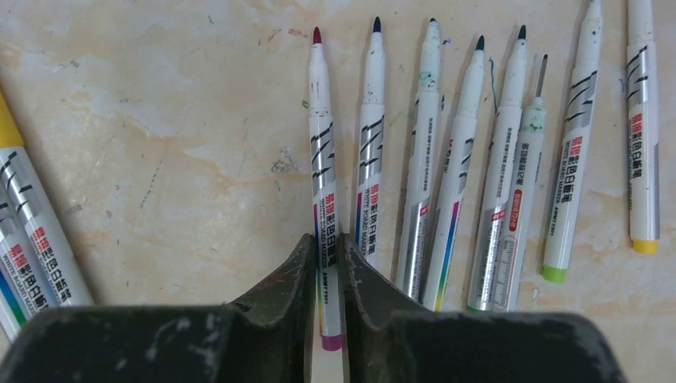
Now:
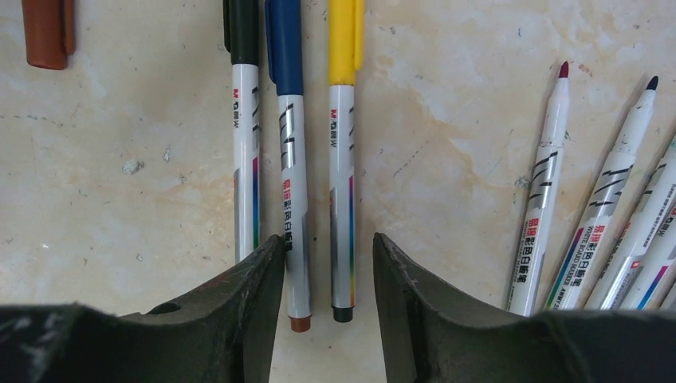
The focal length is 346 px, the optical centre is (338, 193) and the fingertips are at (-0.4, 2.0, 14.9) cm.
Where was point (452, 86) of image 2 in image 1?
[163, 98]
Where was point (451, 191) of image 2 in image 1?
[208, 201]
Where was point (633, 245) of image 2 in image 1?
[415, 192]
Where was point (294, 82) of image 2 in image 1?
out of view
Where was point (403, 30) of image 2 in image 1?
[86, 60]
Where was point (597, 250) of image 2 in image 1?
[380, 210]
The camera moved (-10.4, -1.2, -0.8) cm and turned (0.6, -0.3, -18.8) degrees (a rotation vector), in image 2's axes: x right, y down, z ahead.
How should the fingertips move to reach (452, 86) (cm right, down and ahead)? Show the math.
Match in image 1: (163, 98)
Lens distortion: small
With the camera's turn undone = (163, 98) rotated by (-0.6, 0.3, 18.8) degrees = (205, 51)
Disparity in x = 205 - 452 = -247 px
Pixels from centre = 205 - 338 = -133 px
Depth = (focal length * move right - pixels from centre * move ahead) / disparity = (346 * (-10.4) - (-133) * (-0.8)) / (-247) = (-3598.4 - 106.4) / (-247) = -3704.8 / (-247) = 15.0 cm
Right of the camera = (x - centre x) * depth / focal length = (452 - 338) * 15.0 / 346 = 4.9 cm
Down from the camera = (y - centre y) * depth / focal length = (86 - 193) * 15.0 / 346 = -4.6 cm
From the fingertips = (right, down, depth) - fingertips = (4.9, -4.6, 15.0) - (-0.4, 2.0, 14.9) = (5.3, -6.6, 0.1) cm
Between the fingers? no
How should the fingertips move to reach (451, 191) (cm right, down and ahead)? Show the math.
Match in image 1: (208, 201)
Lens distortion: small
With the camera's turn undone = (208, 201) rotated by (-0.6, 0.3, 18.8) degrees = (214, 163)
Disparity in x = 214 - 451 = -237 px
Pixels from centre = 214 - 338 = -124 px
Depth = (focal length * move right - pixels from centre * move ahead) / disparity = (346 * (-10.4) - (-124) * (-0.8)) / (-237) = (-3598.4 - 99.2) / (-237) = -3697.6 / (-237) = 15.6 cm
Right of the camera = (x - centre x) * depth / focal length = (451 - 338) * 15.6 / 346 = 5.1 cm
Down from the camera = (y - centre y) * depth / focal length = (191 - 193) * 15.6 / 346 = -0.1 cm
From the fingertips = (right, down, depth) - fingertips = (5.1, -0.1, 15.6) - (-0.4, 2.0, 14.9) = (5.5, -2.1, 0.7) cm
Between the fingers? no
